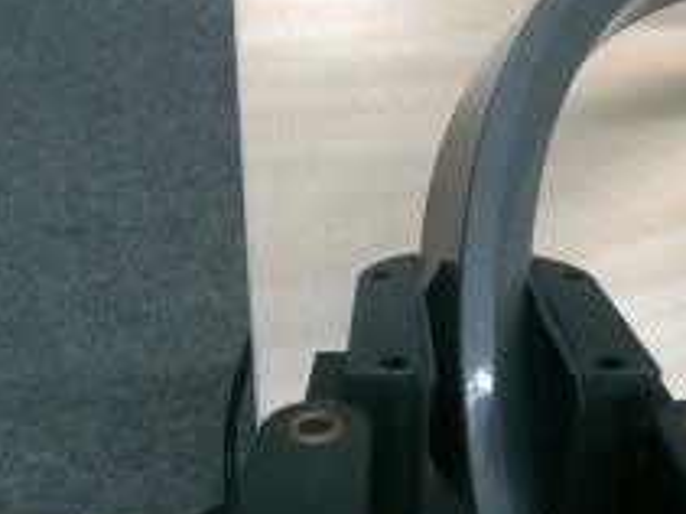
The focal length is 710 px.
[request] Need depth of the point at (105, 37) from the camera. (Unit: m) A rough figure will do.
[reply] 1.00 m.
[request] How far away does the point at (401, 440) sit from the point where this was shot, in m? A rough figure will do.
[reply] 0.08 m.
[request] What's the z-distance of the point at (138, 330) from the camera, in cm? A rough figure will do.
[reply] 83 cm.
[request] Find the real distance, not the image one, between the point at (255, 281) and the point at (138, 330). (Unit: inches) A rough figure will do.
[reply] 28 in.
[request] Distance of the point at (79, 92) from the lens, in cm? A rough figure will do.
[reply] 96 cm.
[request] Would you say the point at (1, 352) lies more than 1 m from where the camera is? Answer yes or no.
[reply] No.
